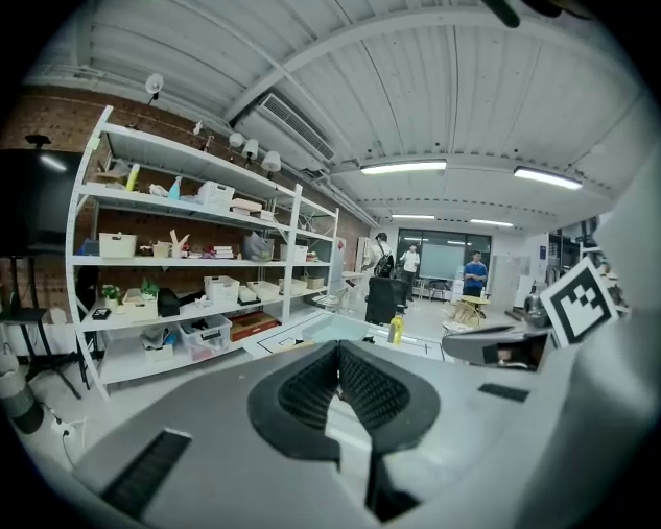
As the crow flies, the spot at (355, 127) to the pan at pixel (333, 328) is 2.48 m.
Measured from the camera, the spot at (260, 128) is 1.50 m away.
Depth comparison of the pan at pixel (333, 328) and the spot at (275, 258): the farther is the spot at (275, 258).
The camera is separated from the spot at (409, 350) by 0.63 m.
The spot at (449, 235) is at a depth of 4.99 m.
